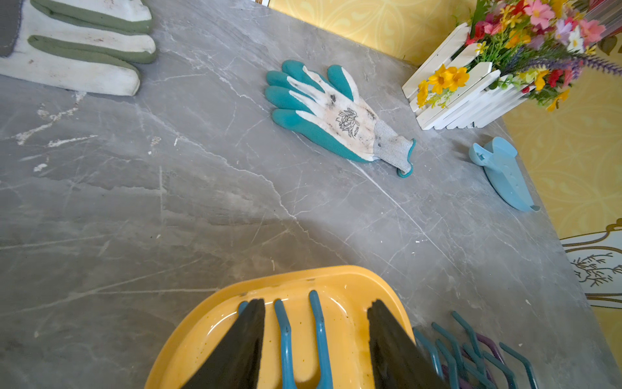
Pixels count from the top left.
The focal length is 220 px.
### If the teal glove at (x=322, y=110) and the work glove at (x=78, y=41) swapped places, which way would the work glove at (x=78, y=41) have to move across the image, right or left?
right

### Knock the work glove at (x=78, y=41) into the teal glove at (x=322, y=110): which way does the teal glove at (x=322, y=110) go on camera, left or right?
right

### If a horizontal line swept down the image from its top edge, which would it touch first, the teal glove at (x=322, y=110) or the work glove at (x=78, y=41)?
the work glove

